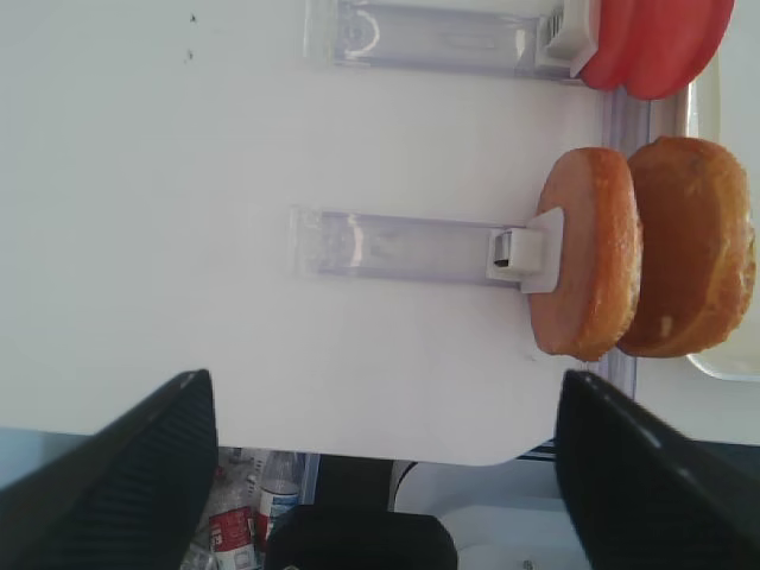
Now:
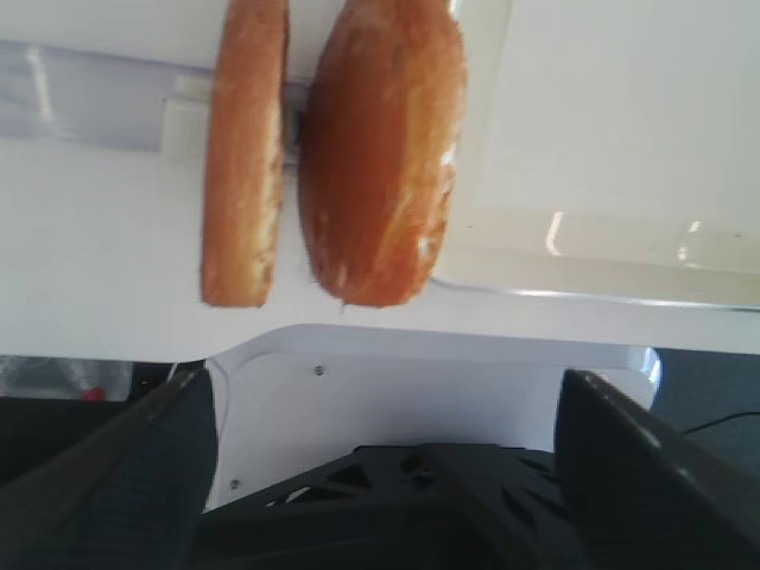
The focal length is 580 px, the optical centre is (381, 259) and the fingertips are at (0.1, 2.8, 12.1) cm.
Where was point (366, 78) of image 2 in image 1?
[662, 191]
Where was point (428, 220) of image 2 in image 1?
[743, 259]
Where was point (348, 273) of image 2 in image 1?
[673, 321]
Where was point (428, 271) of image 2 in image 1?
[746, 303]
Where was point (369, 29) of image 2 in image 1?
[656, 165]
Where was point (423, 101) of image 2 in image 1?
[724, 184]
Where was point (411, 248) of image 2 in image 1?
[734, 281]
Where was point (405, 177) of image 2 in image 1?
[723, 229]
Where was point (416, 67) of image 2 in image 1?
[713, 166]
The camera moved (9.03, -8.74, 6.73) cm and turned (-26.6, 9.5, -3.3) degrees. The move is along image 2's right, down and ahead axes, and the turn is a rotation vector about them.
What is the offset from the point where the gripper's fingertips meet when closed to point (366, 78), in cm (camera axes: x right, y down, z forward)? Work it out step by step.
Match in image 1: (662, 191)
Lens distortion: small
Without the rotation = (662, 191) rotated by (26.6, -9.5, 3.3) degrees = (598, -88)
Shift in x = 598 - 366 = 232 px
Pixels from centre = 598 - 381 = 217 px
Depth = (focal length × move right - pixels from centre × move ahead) / shift = (580 × 9.03 - 217 × 6.73) / 232 = (5237.4 - 1460.41) / 232 = 3776.99 / 232 = 16.3 cm
Right of the camera = (x - centre x) × depth / focal length = (366 - 381) × 16.3 / 580 = -0.4 cm
Down from the camera = (y - centre y) × depth / focal length = (78 - 259) × 16.3 / 580 = -5.1 cm
Offset = (right, down, depth) - fingertips = (-0.4, -5.1, 16.3) - (0.1, 2.8, 12.1) = (-0.5, -7.9, 4.2) cm
Would closing now pinch that exact spot? no
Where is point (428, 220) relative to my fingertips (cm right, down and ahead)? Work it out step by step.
Match in image 1: (743, 259)
Lens distortion: small
Without the rotation = (743, 259) rotated by (26.6, -9.5, 3.3) degrees = (656, 1)
Shift in x = 656 - 428 = 228 px
Pixels from centre = 656 - 381 = 275 px
Depth = (focal length × move right - pixels from centre × move ahead) / shift = (580 × 9.03 - 275 × 6.73) / 228 = (5237.4 - 1850.75) / 228 = 3386.65 / 228 = 14.9 cm
Right of the camera = (x - centre x) × depth / focal length = (428 - 381) × 14.9 / 580 = 1.2 cm
Down from the camera = (y - centre y) × depth / focal length = (220 - 259) × 14.9 / 580 = -1.0 cm
Offset = (right, down, depth) - fingertips = (1.2, -1.0, 14.9) - (0.1, 2.8, 12.1) = (1.1, -3.8, 2.8) cm
Would closing now pinch that exact spot? no
